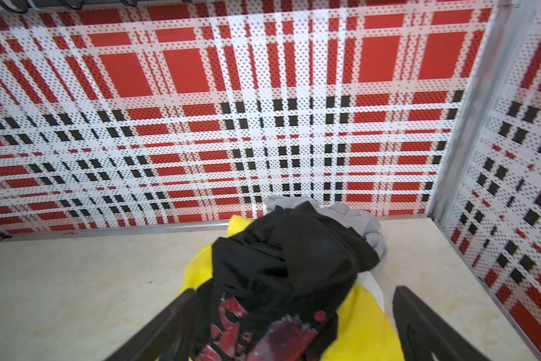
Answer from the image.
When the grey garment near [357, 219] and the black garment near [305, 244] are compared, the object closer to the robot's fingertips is the black garment.
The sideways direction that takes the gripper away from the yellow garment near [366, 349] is left.
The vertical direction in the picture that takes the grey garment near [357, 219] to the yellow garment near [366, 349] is down.
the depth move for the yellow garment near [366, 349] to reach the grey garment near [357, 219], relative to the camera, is farther
